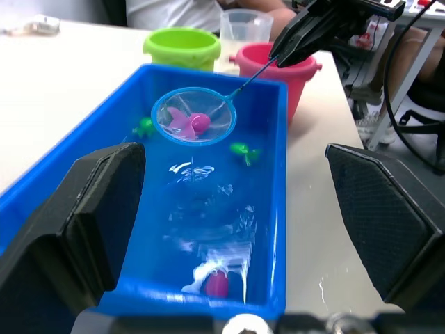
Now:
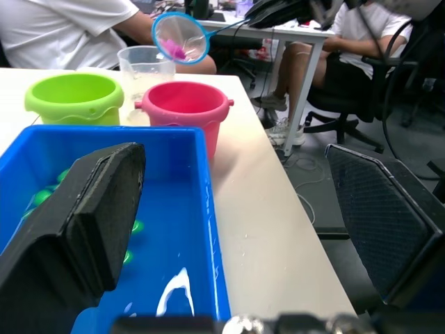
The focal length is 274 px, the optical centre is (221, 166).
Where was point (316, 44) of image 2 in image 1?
[433, 29]
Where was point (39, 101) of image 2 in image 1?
[153, 45]
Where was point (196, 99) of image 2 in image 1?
hidden
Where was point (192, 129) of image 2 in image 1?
[277, 83]
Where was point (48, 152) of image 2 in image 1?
[154, 87]
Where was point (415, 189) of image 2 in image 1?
on the gripper
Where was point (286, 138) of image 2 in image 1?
[373, 133]
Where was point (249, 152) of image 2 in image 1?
[329, 121]
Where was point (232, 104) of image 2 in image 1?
[320, 68]
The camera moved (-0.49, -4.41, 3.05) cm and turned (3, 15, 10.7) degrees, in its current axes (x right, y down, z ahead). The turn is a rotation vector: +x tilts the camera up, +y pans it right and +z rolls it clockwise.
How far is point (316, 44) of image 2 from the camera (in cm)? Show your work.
In image 1: (433, 29)
Lens distortion: small
Corrected for the turn = (433, 29) rotated by (-3, -15, -10.7) degrees = (311, 38)
Parallax in y = 38 - 44 = -6 px, too small to triangulate
Depth ~ 121.0 cm
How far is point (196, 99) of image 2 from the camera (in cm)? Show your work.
In image 1: hidden, so can't triangulate
Depth ~ 38.1 cm
